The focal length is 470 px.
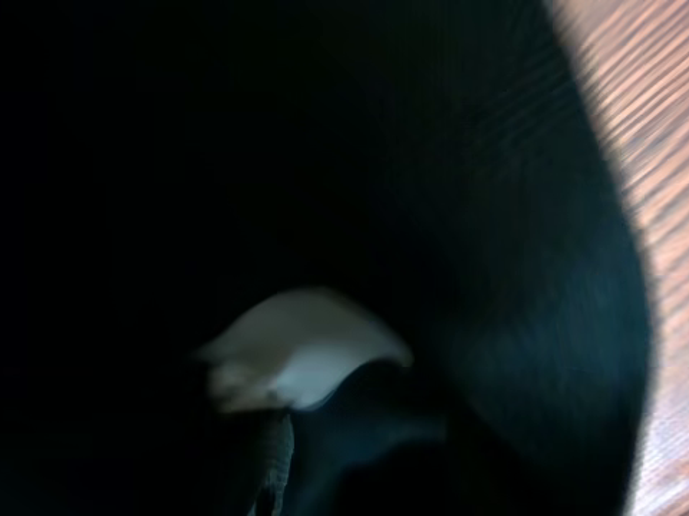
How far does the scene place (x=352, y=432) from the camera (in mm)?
136

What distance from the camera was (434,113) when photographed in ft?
0.34

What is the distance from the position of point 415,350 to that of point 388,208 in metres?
0.04

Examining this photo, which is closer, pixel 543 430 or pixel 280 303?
pixel 280 303

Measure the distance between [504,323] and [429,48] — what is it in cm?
7.9

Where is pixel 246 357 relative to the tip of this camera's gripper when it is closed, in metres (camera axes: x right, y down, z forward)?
(-0.028, -0.010, 0.019)

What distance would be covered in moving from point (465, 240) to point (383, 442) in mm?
65

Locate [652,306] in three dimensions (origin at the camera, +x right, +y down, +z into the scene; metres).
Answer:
(0.096, 0.015, 0.140)

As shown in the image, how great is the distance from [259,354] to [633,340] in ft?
0.39

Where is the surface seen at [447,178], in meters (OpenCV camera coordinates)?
(0.025, -0.019, 0.110)

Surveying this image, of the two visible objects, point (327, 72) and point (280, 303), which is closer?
point (327, 72)

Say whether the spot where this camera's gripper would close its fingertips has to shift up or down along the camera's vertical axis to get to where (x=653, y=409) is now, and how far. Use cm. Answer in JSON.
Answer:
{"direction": "down", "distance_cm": 2.2}

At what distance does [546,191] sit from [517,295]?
1.23 inches

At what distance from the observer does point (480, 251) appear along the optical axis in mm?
121

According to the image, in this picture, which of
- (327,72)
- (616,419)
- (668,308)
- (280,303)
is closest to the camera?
(327,72)

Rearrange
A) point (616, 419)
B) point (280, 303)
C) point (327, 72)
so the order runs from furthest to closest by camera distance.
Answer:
point (616, 419)
point (280, 303)
point (327, 72)

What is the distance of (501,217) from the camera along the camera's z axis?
4.60 inches

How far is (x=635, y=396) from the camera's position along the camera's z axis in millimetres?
159

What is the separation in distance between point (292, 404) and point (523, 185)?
0.262ft

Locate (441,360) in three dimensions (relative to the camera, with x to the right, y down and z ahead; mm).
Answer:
(29, 30, 136)

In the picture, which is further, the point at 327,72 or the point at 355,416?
the point at 355,416

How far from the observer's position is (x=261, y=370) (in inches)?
4.49

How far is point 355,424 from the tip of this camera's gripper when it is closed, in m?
0.04

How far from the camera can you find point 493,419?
0.15 meters

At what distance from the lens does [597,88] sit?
0.10 m

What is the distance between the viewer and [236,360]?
11.5cm

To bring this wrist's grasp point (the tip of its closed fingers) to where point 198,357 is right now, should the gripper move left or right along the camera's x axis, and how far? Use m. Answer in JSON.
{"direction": "left", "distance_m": 0.042}
